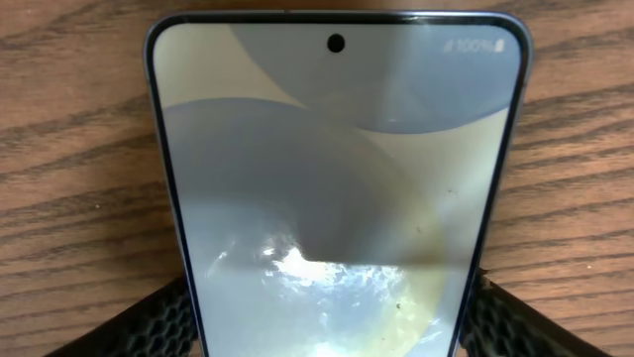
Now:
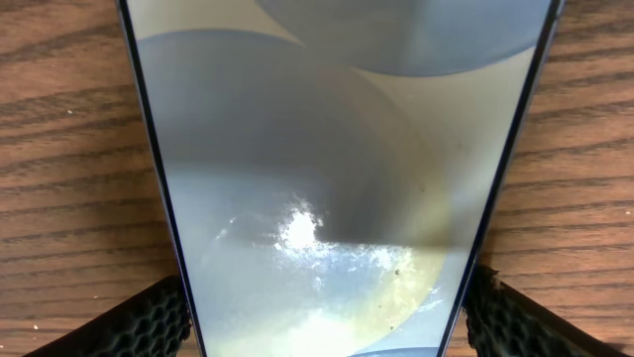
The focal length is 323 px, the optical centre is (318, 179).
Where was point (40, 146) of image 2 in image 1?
[69, 234]
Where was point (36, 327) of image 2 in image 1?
out of view
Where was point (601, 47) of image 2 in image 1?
[542, 138]
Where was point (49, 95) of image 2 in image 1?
[80, 194]
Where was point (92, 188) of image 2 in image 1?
[114, 267]
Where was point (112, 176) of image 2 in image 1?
[132, 256]
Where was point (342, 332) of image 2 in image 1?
out of view
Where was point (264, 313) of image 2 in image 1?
out of view
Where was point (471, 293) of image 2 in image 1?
on the gripper
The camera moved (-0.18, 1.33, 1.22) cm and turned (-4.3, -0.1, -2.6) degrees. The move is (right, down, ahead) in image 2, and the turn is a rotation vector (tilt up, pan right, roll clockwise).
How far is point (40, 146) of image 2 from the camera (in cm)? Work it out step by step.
Same point in image 1: (69, 234)
Lens distortion: small
Corrected for the turn = (69, 234) rotated by (4.3, 0.1, 2.6) degrees = (70, 198)
Disparity in y = 198 - 146 = 52 px
Pixels from centre = 198 - 179 = 19 px
Depth = (focal length × move down - pixels from centre × move ahead) / disparity = (323 × 1.33 - 19 × 1.22) / 52 = (429.59 - 23.18) / 52 = 406.41 / 52 = 7.8 cm
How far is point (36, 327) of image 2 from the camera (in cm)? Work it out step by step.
Same point in image 1: out of view, so can't triangulate
Estimated depth ≈ 10.9 cm
